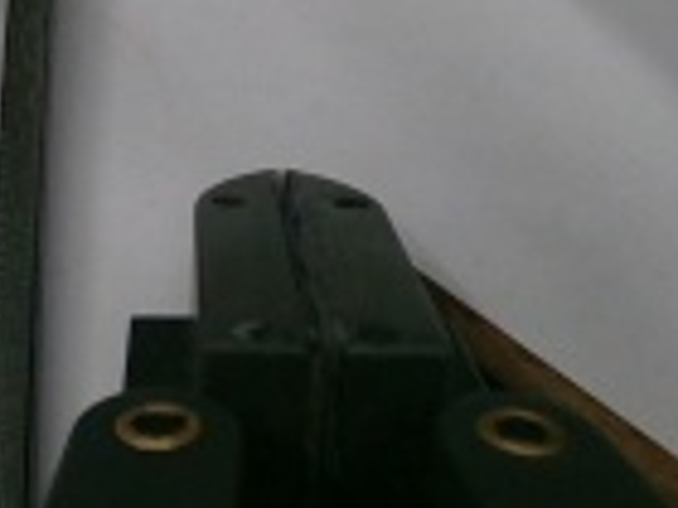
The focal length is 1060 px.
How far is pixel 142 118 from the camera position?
0.122 metres

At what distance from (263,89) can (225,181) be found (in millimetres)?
14

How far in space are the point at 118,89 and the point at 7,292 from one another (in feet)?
0.096

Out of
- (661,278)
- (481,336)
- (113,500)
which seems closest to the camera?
(113,500)

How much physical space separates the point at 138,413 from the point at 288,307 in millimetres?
15

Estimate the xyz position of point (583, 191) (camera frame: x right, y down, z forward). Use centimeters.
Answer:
(2.6, -0.7, 12.1)

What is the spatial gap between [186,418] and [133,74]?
0.215 ft

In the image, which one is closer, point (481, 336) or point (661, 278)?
point (481, 336)

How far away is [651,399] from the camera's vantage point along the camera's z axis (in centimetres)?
11.2

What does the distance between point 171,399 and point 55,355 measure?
43 millimetres

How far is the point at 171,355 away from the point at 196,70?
0.169ft

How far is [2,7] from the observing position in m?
0.128

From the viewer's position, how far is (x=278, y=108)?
0.124m

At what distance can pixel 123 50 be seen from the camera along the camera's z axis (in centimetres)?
12.6

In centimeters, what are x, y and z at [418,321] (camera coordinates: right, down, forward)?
(0.5, 0.5, 7.8)

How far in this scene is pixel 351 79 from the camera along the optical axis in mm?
125

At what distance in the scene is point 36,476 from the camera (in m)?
0.106

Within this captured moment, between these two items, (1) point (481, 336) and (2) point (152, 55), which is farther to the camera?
(2) point (152, 55)

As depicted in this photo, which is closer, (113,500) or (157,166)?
(113,500)

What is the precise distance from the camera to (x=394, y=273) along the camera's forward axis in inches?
3.31

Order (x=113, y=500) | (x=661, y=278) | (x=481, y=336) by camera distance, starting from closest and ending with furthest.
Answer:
(x=113, y=500)
(x=481, y=336)
(x=661, y=278)

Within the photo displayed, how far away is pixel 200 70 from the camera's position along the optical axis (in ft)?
0.411

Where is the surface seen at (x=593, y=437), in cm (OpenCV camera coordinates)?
(1.6, 1.2, 7.2)
